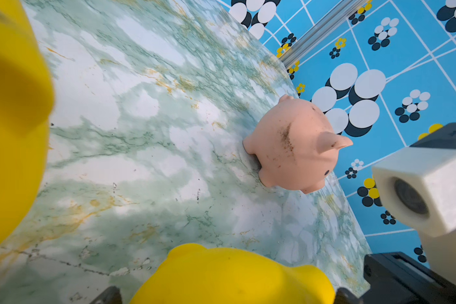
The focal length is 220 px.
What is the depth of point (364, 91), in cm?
65.6
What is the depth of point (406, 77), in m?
0.592
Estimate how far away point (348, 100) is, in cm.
68.2
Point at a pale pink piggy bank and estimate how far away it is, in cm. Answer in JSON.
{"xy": [294, 143], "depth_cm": 26.0}
